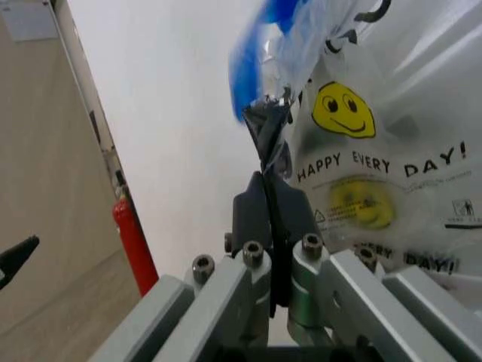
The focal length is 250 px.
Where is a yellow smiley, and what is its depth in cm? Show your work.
Location: (340, 112)
Endpoints: (316, 102), (373, 118)
Apparent size = sqrt((373 - 316)**2 + (118 - 102)**2) = 59 px
Actual size ~ 8.3 cm
Distance = focal length * actual size / apparent size = 250 * 8.3 / 59 = 35.2 cm
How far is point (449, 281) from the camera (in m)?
0.297
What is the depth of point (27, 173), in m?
1.757
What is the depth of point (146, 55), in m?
0.625
